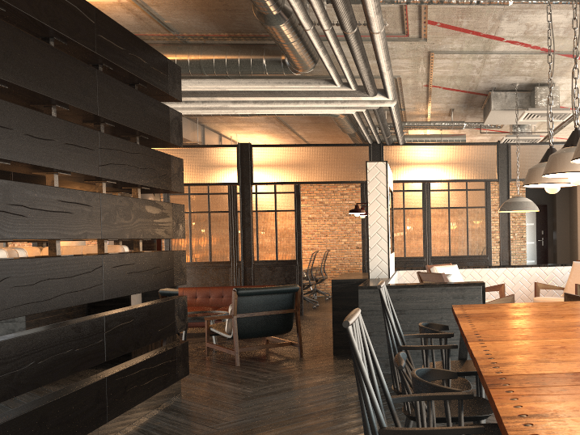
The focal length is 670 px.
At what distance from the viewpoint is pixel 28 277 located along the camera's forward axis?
393 centimetres

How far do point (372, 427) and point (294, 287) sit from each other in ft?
18.0

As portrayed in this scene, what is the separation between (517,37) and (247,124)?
5.94 metres

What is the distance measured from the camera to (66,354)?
4247 millimetres

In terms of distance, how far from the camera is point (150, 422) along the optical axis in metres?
5.15

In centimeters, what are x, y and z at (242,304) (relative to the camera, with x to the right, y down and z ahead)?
(-46, 90, 732)

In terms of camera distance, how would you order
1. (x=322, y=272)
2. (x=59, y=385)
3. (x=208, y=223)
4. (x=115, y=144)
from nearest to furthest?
(x=59, y=385), (x=115, y=144), (x=208, y=223), (x=322, y=272)

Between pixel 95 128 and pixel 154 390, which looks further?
pixel 154 390

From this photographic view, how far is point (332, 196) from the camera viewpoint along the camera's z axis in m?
15.4

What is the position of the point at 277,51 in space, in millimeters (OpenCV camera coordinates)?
(-88, -1457, 6270)

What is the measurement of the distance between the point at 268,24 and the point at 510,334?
9.62 ft

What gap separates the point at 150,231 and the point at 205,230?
6.57 m

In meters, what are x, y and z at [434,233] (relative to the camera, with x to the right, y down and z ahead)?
(2.41, 0.26, 11.29)

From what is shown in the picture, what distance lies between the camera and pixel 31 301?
3.94m

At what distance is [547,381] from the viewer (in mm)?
2003

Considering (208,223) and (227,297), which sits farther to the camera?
(208,223)

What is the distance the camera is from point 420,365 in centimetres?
614

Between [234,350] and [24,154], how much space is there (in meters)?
3.82

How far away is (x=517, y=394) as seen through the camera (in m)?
1.87

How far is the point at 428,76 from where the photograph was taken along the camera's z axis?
763 cm

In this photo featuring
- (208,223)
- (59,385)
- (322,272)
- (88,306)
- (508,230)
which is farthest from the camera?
(322,272)

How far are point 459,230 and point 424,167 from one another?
1.54 metres

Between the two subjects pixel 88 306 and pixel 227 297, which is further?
pixel 227 297
